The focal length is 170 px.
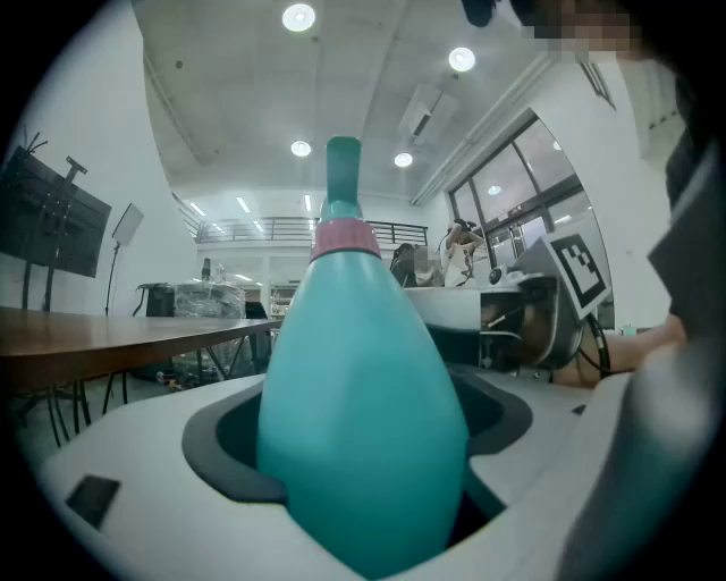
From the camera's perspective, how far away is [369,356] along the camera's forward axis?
0.051m

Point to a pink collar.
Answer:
[344,241]

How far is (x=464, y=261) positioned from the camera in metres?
1.399

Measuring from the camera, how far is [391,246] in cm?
481.0

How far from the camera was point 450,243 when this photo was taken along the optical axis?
4.679 ft

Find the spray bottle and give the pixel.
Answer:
(361, 390)
